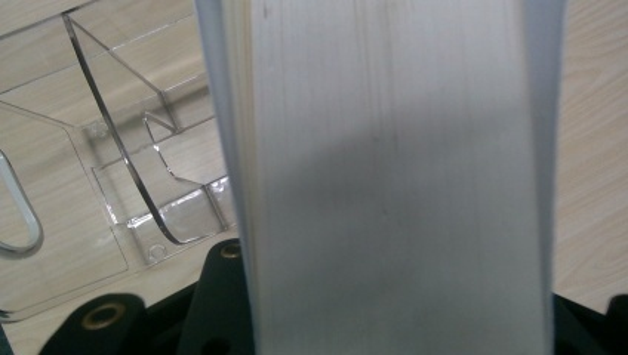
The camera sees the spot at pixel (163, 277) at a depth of 0.290 meters.
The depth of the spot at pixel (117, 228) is 0.290 meters.
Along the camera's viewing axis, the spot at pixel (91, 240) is 0.287 meters out.
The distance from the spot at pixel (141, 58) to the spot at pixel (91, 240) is 0.174 meters.
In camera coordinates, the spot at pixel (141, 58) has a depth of 0.301 meters.
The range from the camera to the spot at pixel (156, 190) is 0.293 meters.
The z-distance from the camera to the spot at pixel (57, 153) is 0.291 meters.
